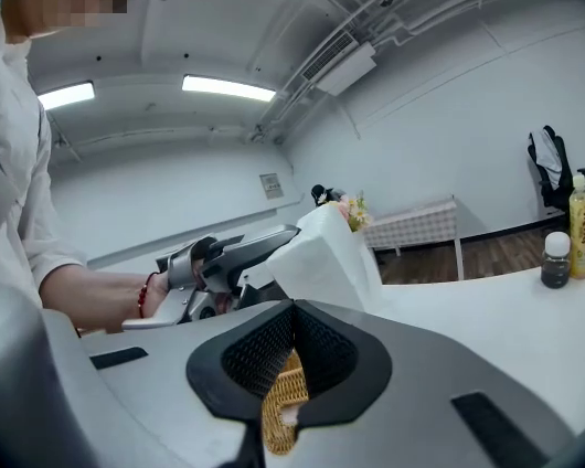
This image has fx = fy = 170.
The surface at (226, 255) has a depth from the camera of 0.5 ft.
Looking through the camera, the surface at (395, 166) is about 7.0 ft away.
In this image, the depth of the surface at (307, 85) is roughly 6.8 ft.
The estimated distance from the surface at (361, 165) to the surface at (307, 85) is 5.2 ft.
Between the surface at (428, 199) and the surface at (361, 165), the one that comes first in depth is the surface at (428, 199).
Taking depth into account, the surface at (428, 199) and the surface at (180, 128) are 12.5 ft apart.
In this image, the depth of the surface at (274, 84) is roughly 7.1 ft.
